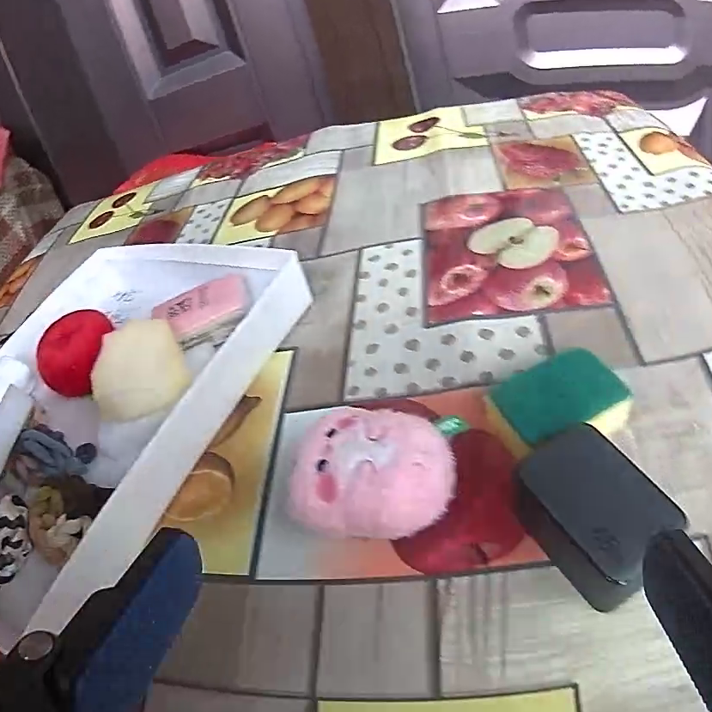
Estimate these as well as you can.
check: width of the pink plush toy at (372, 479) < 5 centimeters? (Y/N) N.
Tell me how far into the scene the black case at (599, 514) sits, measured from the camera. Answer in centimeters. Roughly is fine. Around 18 centimeters.
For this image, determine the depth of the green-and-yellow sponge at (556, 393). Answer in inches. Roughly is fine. Around 9 inches.
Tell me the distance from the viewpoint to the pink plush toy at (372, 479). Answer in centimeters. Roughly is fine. Around 21 centimeters.
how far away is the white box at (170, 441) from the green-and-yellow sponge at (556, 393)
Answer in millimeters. Around 196 millimeters.
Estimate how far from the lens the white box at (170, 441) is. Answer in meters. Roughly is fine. Around 0.26 meters.
